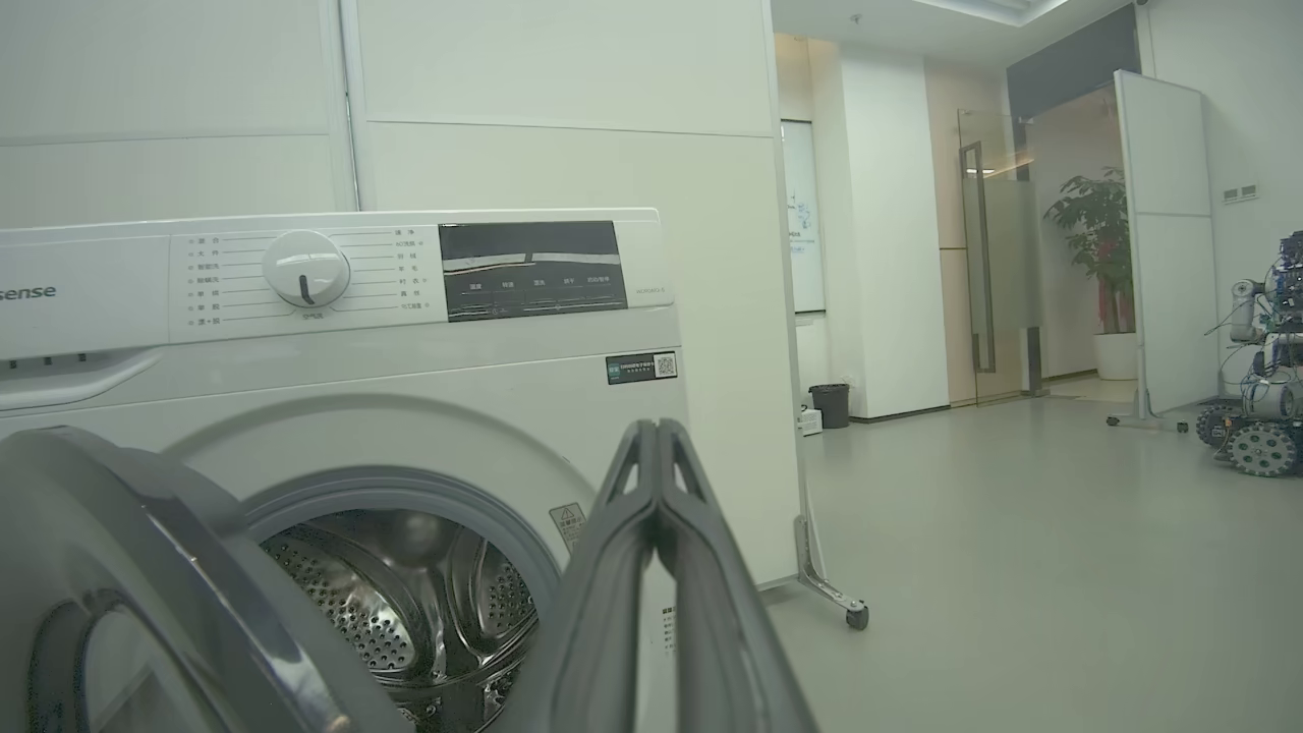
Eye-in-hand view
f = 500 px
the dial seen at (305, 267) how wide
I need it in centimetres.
Maybe 5.1 centimetres.
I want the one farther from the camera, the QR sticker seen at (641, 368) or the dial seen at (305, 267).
The QR sticker is farther.
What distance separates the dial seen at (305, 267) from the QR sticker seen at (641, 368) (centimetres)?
They're about 24.0 centimetres apart.
